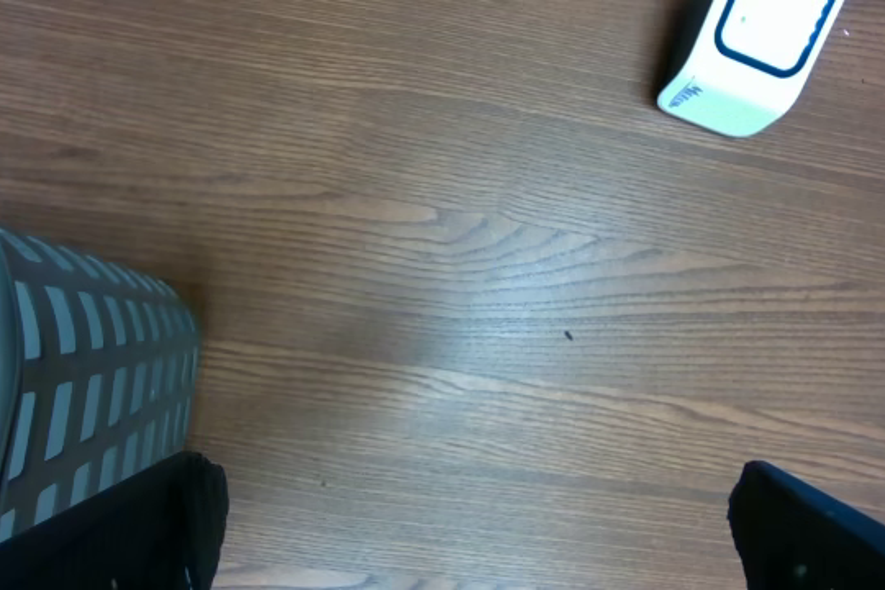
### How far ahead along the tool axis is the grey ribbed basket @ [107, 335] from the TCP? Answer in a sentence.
The remaining forward travel before the fingers are even with the grey ribbed basket @ [107, 335] is 0.119 m.

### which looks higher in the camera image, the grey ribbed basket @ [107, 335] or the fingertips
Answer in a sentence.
In the camera image, the grey ribbed basket @ [107, 335] appears higher than the fingertips.

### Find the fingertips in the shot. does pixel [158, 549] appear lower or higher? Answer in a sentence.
Pixel [158, 549] is lower in the shot.

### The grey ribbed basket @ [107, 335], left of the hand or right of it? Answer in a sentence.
To bring the tool in line with the grey ribbed basket @ [107, 335], nudge it left.

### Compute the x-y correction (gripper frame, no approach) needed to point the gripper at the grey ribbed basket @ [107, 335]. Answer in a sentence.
The in-plane displacement from the gripper axis to the grey ribbed basket @ [107, 335] amounts to 0.152 m left and 0.039 m down.

